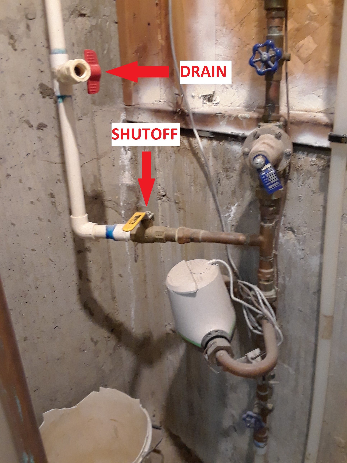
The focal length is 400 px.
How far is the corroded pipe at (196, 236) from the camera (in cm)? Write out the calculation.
Opposite edges: (130, 233), (261, 236)
Actual size ~ 24.9 cm
Size in the image = sqrt((261 - 130)**2 + (236 - 233)**2) = 131 px
Depth = focal length * actual size / size in the image = 400 * 24.9 / 131 = 76.0 cm
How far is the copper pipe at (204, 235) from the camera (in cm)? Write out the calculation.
Opposite edges: (130, 233), (261, 240)
Actual size ~ 25.0 cm
Size in the image = sqrt((261 - 130)**2 + (240 - 233)**2) = 131 px
Depth = focal length * actual size / size in the image = 400 * 25.0 / 131 = 76.3 cm
